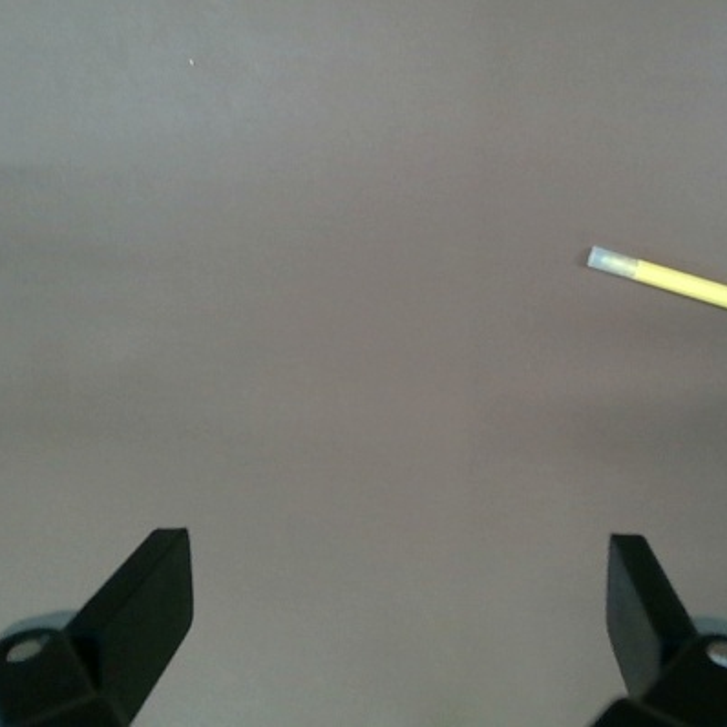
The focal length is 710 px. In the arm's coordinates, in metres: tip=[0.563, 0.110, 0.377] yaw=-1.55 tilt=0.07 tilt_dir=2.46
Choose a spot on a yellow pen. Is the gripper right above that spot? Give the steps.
Yellow pen: at (662, 278)
Spot straight below the gripper: (455, 287)
Gap right in the image ~ 0.154 m
Gap up in the image ~ 0.006 m
Image right, in the arm's axes = (cos(yaw), sin(yaw)) = (cos(-1.55), sin(-1.55)) = (0.021, -1.000)
Image up, in the arm's axes = (-sin(yaw), cos(yaw)) = (1.000, 0.021)
Move = gap right * image right + gap up * image up = 0.154 * (0.021, -1.000) + 0.006 * (1.000, 0.021) = (0.009, -0.154) m
Goal = tip + move = (0.563, 0.110) + (0.009, -0.154) = (0.572, -0.044) m
Length of the move = sqrt(0.009**2 + (-0.154)**2) = 0.154 m
Lined up (within 0.02 m)? 0.154 >= 0.02, so no
